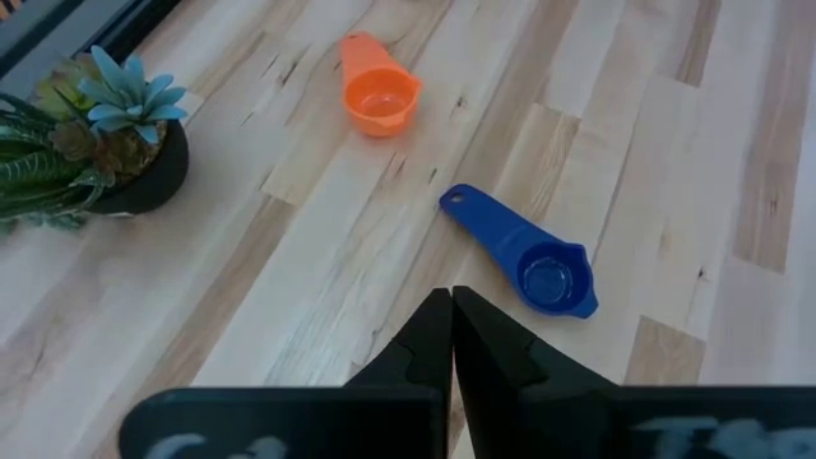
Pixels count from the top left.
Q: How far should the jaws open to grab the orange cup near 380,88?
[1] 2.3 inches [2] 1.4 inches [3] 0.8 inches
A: [1]
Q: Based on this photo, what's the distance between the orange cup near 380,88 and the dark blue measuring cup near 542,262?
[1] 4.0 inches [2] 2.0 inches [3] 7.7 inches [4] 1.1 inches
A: [3]
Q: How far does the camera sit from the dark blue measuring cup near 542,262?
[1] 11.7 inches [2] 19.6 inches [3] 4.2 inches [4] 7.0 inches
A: [1]
